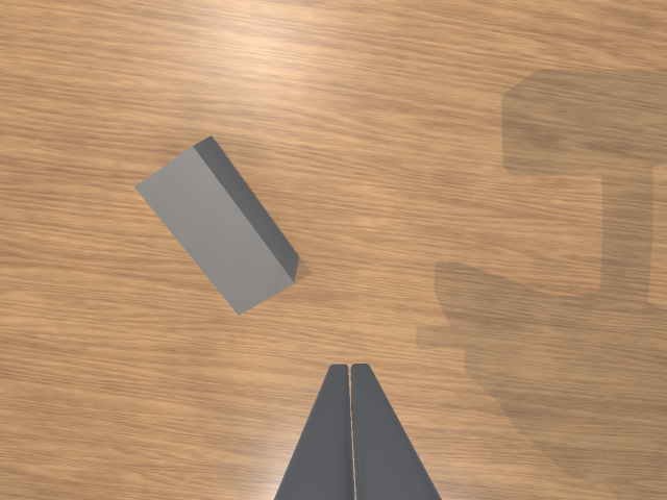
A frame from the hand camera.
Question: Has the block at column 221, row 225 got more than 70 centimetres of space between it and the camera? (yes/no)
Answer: No.

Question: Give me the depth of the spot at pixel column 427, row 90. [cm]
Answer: 31.4

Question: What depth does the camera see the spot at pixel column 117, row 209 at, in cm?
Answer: 34.5

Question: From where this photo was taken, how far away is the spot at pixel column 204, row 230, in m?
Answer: 0.302

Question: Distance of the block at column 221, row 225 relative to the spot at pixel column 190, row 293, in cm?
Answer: 9.3

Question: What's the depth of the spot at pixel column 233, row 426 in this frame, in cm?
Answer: 41.6

